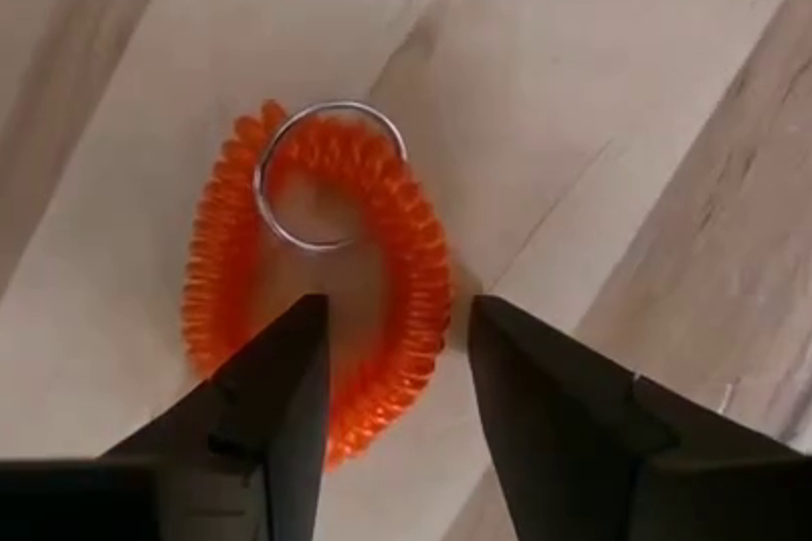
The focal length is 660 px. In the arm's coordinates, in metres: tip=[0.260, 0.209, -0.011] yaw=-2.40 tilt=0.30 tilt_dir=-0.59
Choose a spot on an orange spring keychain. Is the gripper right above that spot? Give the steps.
Orange spring keychain: pixel (320, 279)
Spot straight below the gripper: (408, 320)
Gap right in the picture ≈ -0.015 m
Gap up in the picture ≈ 0.007 m
Picture right, in the arm's axes = (cos(yaw), sin(yaw)) = (cos(-2.40), sin(-2.40)) = (-0.737, -0.675)
Picture up, in the arm's axes = (-sin(yaw), cos(yaw)) = (0.675, -0.737)
Move = gap right × picture right + gap up × picture up = -0.015 × (-0.737, -0.675) + 0.007 × (0.675, -0.737) = (0.016, 0.005) m
Target = tip + move = (0.260, 0.209) + (0.016, 0.005) = (0.276, 0.214) m
Length of the move = √(0.016² + 0.005²) = 0.017 m
Lined up (within 0.02 m)? 0.017 < 0.02, so yes
